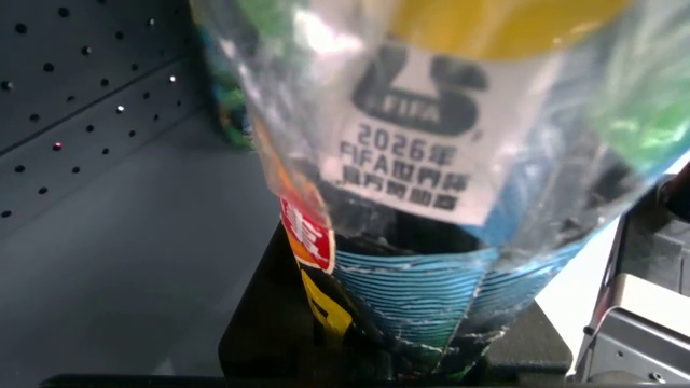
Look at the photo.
- By how much does the camera's distance to the surface at column 166, row 138 exceed its distance to the surface at column 18, row 335 (centimeters)? Tell me briefly.
- Close to 10.2 cm.
- By how much does the camera's distance to the surface at column 581, row 287 exceed its distance to the surface at column 139, row 61 (centimeters)? Tell me briefly.
- Close to 18.7 cm.
- By how much does the camera's distance to the surface at column 658, row 238 exceed its distance to the surface at column 82, row 209 (centimeters)? Tell me briefly.
- Close to 19.8 cm.
- Tell me the distance from the camera to the surface at column 648, row 244. Use centimeters. Tell me briefly.
- Approximately 45.4 cm.
- What is the true 3D distance from the surface at column 82, row 209 to the surface at column 648, row 244 (centimeters)? Tell me briefly.
- approx 62.9 cm
- Not the pixel distance, the real one: how far is the surface at column 581, row 287 from the surface at column 166, row 138 (centimeters)? Tell me briefly.
- My estimate is 52.0 cm.
- What is the direct line distance between the surface at column 139, row 61 and the surface at column 658, row 238 (centimeters)? Tell me briefly.
- Best guess: 62.6 cm.
